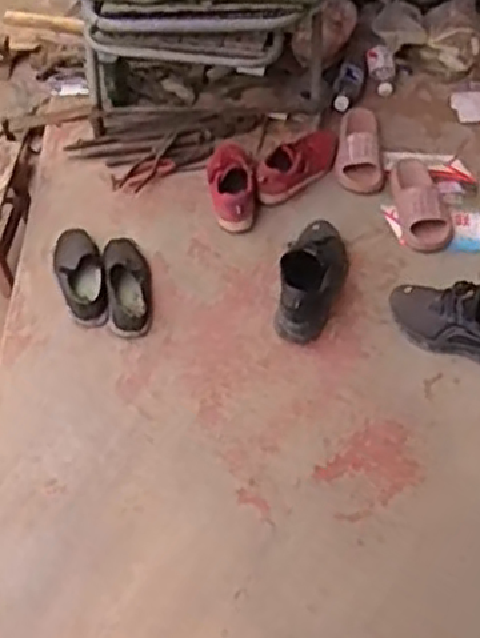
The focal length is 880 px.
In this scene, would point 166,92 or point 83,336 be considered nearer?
point 83,336

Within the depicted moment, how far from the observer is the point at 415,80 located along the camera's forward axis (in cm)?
209.2

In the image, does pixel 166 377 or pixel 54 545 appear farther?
pixel 166 377

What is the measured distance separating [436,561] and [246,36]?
1056 mm

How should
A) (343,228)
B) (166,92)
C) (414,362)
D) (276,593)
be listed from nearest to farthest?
(276,593) < (414,362) < (343,228) < (166,92)

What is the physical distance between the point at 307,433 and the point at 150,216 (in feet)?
1.997

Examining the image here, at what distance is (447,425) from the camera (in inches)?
61.12

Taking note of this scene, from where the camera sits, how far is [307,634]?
1.337 meters

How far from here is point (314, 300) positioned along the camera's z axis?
1.619 m

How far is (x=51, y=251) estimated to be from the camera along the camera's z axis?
5.871ft

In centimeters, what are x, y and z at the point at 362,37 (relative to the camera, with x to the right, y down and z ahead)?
(29.4, -67.8, 209.1)

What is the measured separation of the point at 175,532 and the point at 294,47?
4.013 ft

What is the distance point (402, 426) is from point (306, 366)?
20.6cm

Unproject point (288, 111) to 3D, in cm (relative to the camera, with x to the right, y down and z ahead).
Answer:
(11.4, -48.7, 203.8)

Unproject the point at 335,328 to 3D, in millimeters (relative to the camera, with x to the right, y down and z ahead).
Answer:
(182, 17, 1683)

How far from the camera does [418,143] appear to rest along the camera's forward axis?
201.0cm

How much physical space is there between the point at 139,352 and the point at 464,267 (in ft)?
2.190

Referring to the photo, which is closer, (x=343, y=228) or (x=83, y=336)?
(x=83, y=336)

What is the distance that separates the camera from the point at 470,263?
1771 mm

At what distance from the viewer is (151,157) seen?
194.4 cm

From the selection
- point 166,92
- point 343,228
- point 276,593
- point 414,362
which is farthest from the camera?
point 166,92

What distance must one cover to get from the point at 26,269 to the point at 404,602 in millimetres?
952

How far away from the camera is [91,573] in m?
1.397
